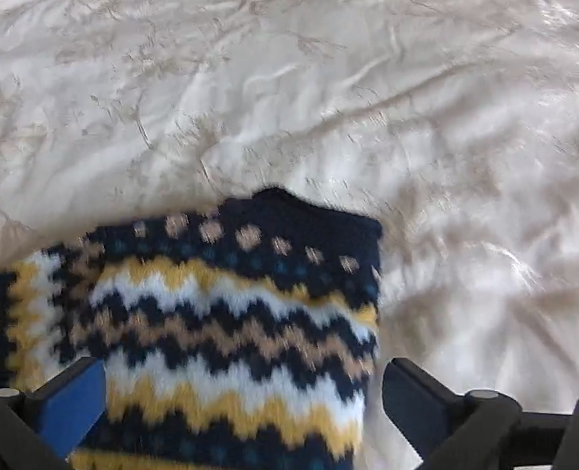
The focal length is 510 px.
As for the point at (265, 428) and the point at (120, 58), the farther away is the point at (120, 58).
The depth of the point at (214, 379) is 19.8 cm.
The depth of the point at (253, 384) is 19.6 cm.
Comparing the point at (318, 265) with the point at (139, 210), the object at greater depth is the point at (139, 210).
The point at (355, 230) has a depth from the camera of 25.6 cm.
